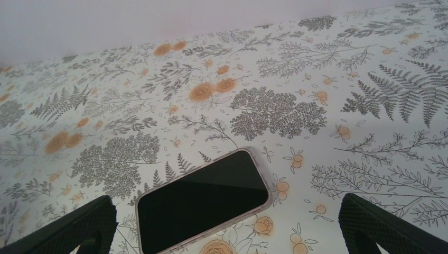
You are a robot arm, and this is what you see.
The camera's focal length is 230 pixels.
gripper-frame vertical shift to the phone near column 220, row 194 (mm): down: 98
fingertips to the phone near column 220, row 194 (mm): 155
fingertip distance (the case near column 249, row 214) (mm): 144
